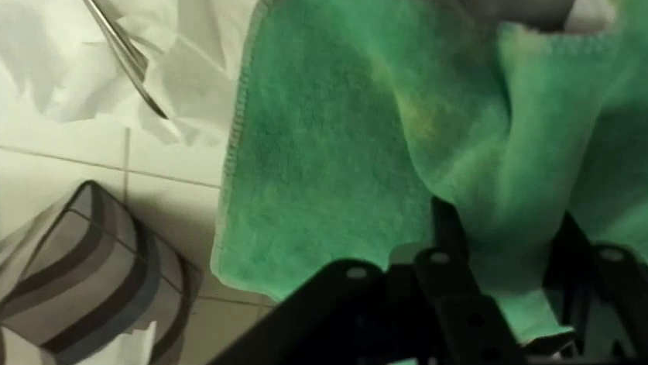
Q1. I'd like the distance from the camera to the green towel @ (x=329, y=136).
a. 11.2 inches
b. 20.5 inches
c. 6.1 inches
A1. c. 6.1 inches

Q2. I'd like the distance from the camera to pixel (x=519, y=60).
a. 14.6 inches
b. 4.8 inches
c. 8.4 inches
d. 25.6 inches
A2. b. 4.8 inches

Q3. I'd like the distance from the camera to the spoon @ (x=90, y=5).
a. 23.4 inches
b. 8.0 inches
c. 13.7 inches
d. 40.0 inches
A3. c. 13.7 inches

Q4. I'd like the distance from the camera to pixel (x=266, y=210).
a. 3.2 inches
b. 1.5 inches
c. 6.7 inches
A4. c. 6.7 inches

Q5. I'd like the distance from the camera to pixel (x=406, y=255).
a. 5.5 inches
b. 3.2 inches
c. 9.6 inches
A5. a. 5.5 inches

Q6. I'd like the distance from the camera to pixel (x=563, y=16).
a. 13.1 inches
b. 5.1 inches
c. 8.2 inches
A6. b. 5.1 inches

